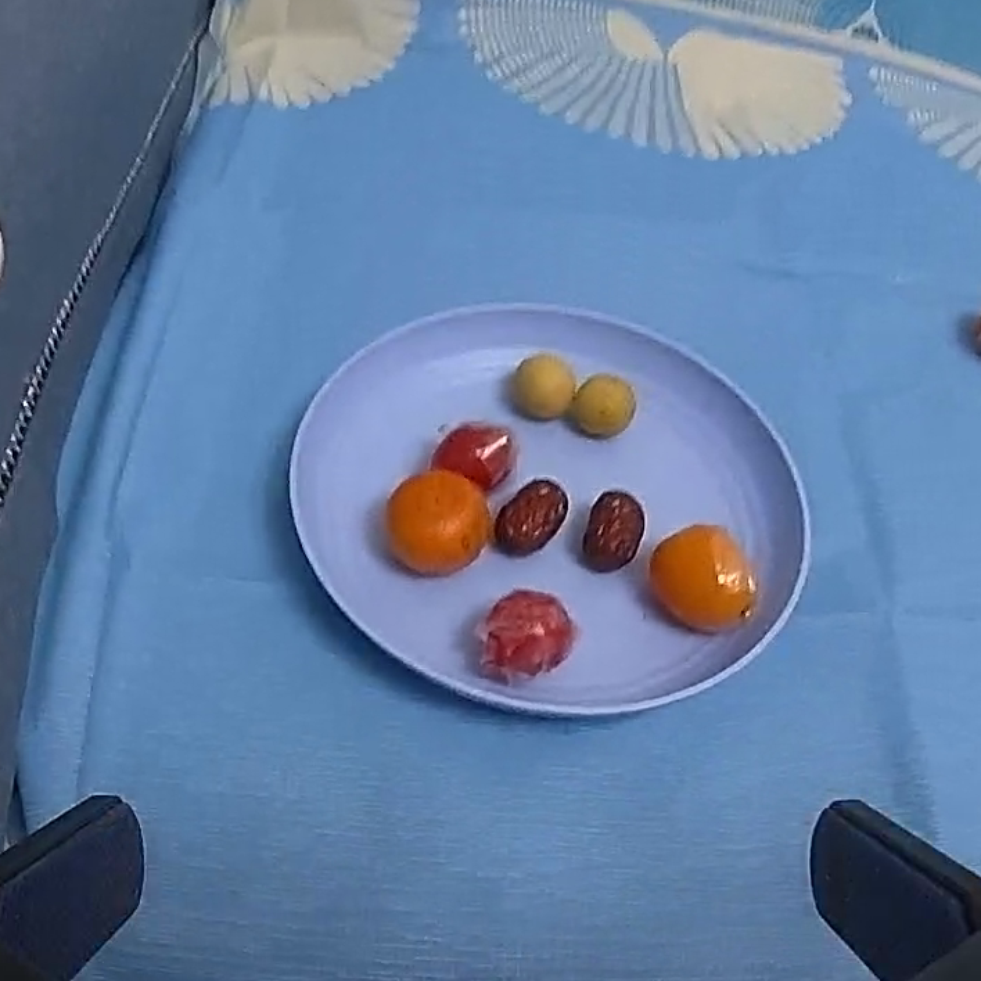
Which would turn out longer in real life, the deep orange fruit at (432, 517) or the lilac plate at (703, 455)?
lilac plate
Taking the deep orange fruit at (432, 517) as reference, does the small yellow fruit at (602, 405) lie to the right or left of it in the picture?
right
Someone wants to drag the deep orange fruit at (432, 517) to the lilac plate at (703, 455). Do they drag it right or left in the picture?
right
